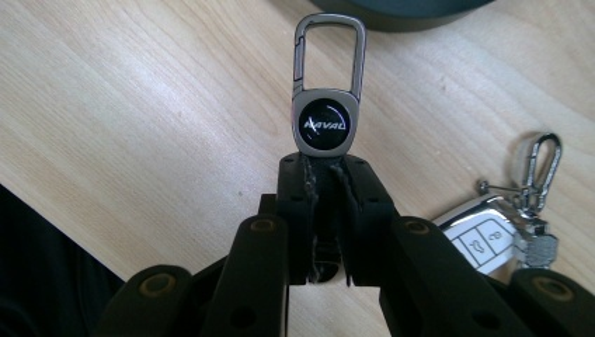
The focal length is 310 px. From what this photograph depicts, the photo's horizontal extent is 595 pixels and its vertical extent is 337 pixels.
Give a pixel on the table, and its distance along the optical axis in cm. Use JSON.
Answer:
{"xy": [139, 106], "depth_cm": 17.0}

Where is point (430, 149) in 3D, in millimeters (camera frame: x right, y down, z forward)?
(76, -11, 171)

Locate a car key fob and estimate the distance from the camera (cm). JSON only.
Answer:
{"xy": [484, 235], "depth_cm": 16.4}

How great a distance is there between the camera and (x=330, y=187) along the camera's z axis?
8.9cm

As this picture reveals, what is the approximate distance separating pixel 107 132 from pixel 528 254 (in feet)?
0.78

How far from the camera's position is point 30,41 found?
0.536ft

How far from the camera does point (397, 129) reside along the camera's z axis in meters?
0.17

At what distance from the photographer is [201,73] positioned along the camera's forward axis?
0.17 meters

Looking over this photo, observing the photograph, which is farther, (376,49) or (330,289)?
(330,289)

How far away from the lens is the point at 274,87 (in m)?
0.17

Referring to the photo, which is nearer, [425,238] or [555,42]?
[425,238]

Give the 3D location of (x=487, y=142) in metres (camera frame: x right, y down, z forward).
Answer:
(0.107, -0.015, 0.170)

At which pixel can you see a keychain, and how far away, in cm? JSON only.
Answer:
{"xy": [327, 106], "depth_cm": 7.9}

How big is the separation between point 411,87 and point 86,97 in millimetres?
180

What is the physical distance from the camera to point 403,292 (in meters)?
0.07

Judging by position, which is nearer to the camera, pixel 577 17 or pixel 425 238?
pixel 425 238

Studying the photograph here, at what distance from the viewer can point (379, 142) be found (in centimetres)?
17.1

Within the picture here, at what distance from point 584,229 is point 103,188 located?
28.7cm

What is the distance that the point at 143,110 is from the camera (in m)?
0.17
